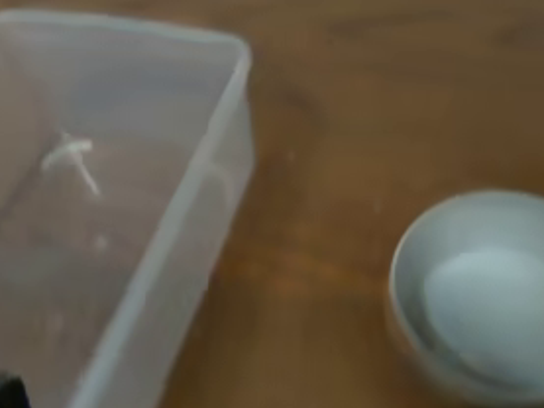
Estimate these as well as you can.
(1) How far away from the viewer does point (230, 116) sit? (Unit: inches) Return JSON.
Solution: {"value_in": 13.4}
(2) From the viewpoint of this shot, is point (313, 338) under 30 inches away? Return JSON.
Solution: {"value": true}
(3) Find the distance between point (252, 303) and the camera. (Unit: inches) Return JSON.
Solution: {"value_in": 15.0}
